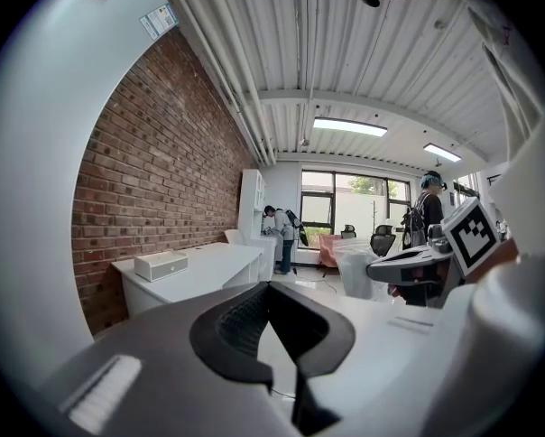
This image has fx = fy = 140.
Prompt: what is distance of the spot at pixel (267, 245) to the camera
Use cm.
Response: 213.3 cm

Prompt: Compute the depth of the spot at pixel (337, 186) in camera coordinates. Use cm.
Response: 363.9 cm

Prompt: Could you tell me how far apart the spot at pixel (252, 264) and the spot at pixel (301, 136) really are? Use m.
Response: 2.696 m

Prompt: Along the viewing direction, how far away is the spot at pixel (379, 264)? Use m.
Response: 0.159 m

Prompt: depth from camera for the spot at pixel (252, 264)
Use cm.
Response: 143.4 cm

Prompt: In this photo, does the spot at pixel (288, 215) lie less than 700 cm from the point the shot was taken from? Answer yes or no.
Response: yes

